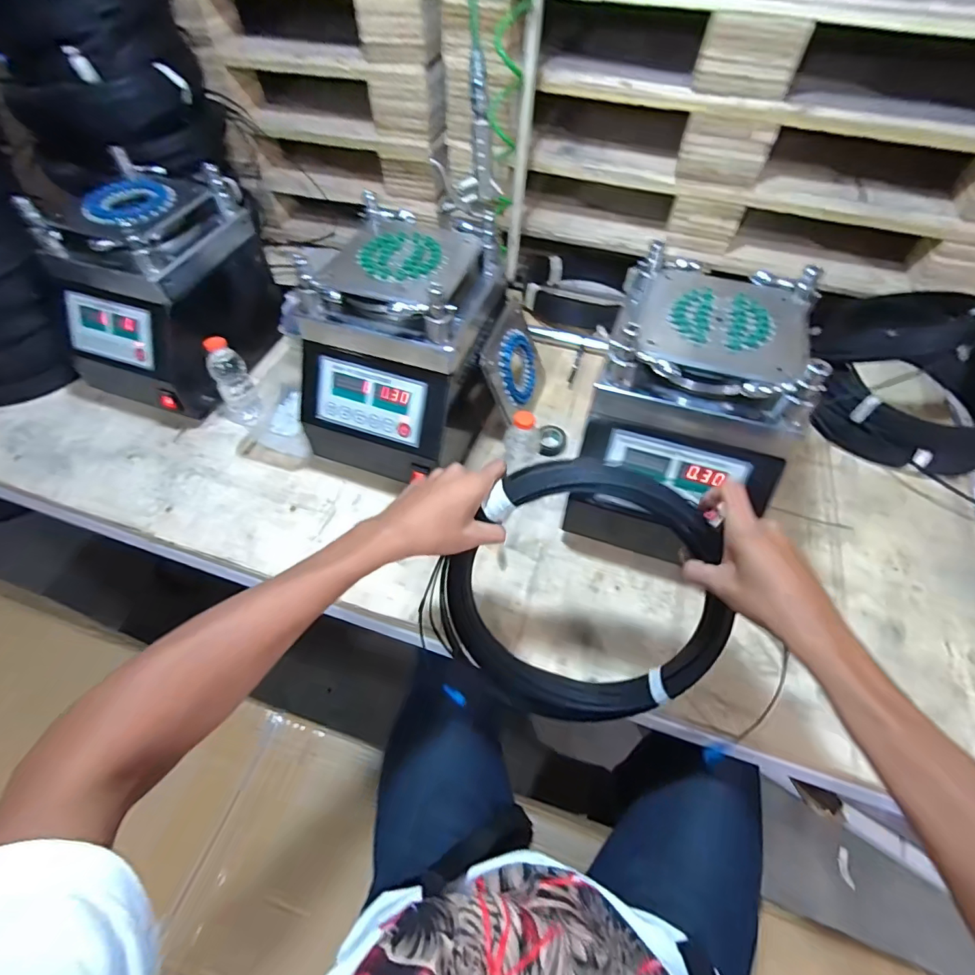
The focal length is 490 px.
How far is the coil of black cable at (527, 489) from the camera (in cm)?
52.1
